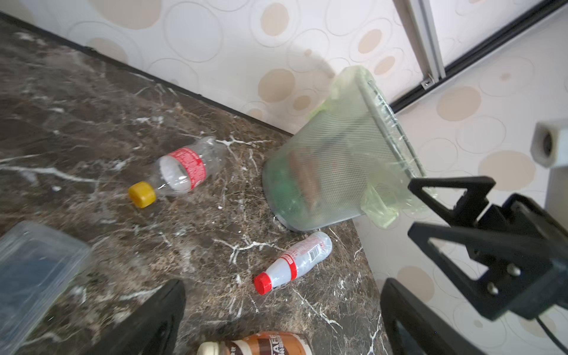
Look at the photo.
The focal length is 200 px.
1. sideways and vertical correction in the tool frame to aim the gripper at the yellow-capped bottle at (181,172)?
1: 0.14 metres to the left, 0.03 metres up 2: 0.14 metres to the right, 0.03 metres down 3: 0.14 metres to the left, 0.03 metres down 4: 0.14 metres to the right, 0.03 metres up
3
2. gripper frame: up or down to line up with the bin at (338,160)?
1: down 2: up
1
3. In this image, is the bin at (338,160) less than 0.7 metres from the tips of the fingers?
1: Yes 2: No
1
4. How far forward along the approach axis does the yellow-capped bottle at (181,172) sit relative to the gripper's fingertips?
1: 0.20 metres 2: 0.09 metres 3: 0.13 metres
1
